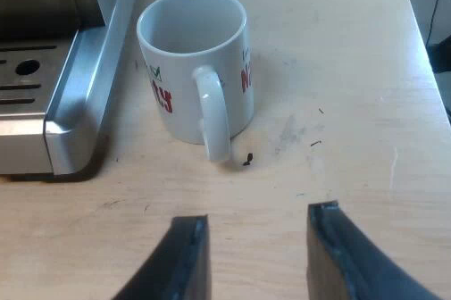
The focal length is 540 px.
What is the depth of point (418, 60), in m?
0.500
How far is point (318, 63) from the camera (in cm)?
50.5
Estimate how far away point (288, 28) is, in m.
0.545
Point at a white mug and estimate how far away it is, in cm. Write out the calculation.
Pixel: (192, 31)
Endpoints: (150, 80), (250, 71)
Size in pixels = √((250 - 150)² + (80 - 71)²) = 100 px
Physical size ≈ 7.6 cm
Depth = focal length × physical size / size in pixels = 540 × 7.6 / 100 = 41.0 cm
